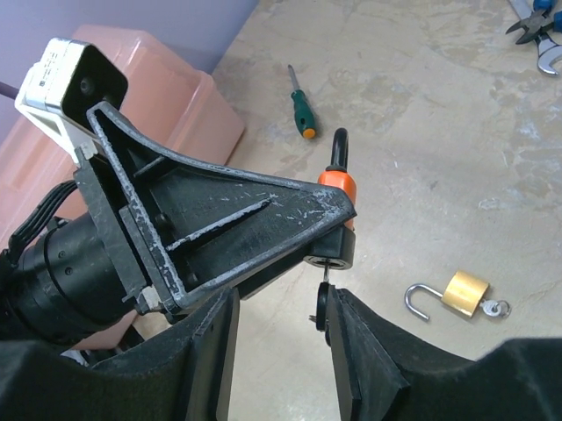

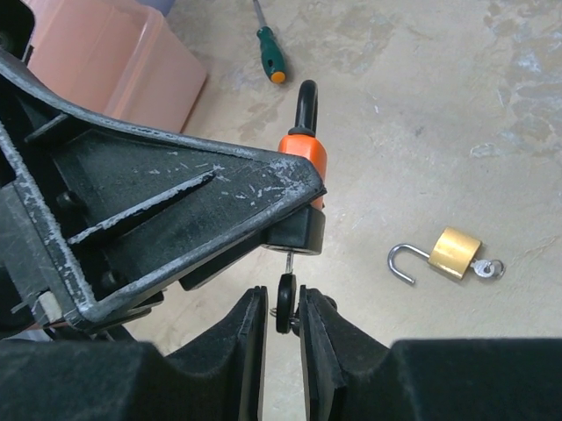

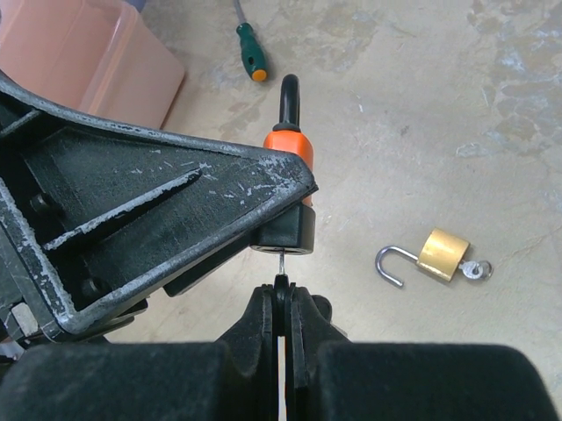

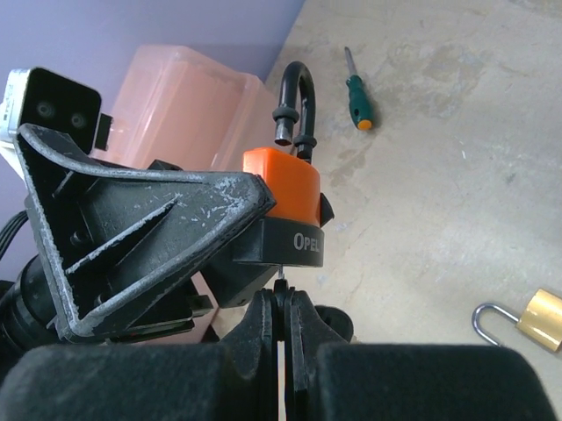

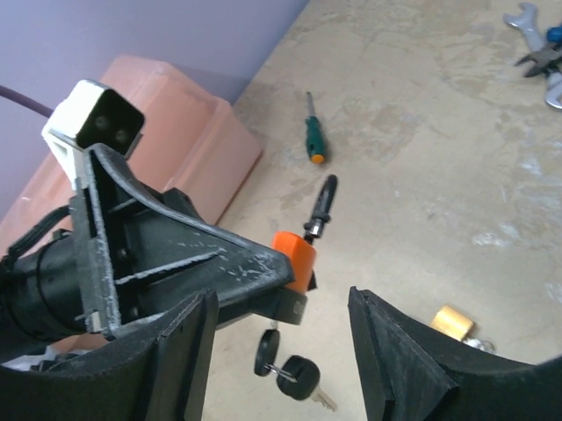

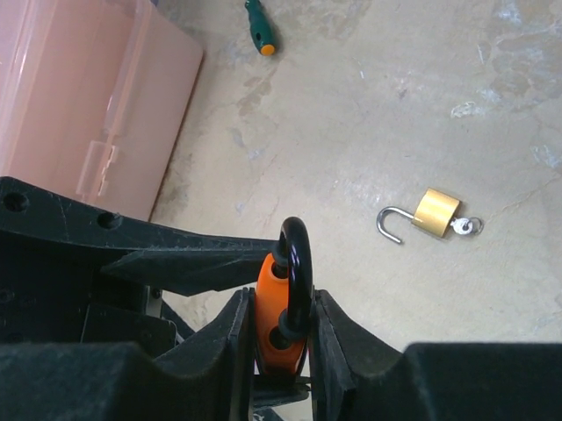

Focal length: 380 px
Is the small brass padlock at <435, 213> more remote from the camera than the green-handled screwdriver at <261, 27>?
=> No.
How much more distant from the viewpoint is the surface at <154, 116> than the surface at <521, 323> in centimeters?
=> About 21.4 centimeters.
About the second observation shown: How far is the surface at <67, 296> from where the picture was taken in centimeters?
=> About 10.8 centimeters.
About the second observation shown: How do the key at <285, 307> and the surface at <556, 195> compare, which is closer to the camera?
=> The key at <285, 307>.
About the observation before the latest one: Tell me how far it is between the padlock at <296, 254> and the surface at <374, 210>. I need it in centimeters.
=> About 29.8 centimeters.
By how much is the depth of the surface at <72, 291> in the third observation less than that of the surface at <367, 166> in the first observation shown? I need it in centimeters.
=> 36.9 centimeters.
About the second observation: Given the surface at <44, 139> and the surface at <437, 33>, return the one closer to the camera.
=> The surface at <44, 139>.
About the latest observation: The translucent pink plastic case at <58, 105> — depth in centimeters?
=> About 42.8 centimeters.
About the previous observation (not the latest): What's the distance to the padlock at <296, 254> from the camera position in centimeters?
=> About 18.5 centimeters.
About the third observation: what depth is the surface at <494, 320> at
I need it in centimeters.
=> About 29.5 centimeters.
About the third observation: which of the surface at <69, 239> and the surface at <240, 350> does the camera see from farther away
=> The surface at <69, 239>.
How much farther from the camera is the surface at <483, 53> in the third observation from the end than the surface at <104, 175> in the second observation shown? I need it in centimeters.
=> 26.0 centimeters.
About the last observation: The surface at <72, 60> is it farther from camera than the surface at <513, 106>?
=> Yes.
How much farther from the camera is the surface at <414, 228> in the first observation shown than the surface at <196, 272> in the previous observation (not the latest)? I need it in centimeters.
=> 23.1 centimeters.
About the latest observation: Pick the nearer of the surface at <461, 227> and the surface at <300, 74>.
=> The surface at <461, 227>.
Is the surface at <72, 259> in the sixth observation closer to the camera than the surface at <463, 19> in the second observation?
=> Yes.
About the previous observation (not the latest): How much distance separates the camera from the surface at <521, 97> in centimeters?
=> About 41.4 centimeters.
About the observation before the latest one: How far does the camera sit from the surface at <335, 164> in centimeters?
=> About 53.2 centimeters.
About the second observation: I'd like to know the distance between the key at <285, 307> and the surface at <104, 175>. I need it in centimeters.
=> About 7.9 centimeters.
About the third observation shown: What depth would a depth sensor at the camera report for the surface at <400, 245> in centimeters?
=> About 34.1 centimeters.
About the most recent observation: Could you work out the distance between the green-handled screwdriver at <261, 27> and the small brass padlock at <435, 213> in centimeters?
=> About 30.4 centimeters.
